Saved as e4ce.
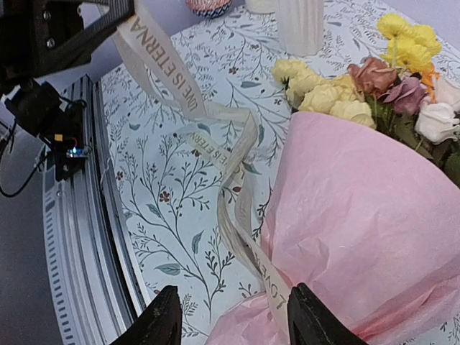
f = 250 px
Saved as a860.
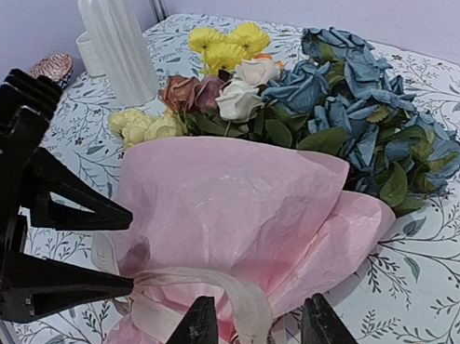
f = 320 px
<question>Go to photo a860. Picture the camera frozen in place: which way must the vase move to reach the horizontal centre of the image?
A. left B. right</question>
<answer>B</answer>
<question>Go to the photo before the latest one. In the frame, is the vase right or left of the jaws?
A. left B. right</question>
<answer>B</answer>
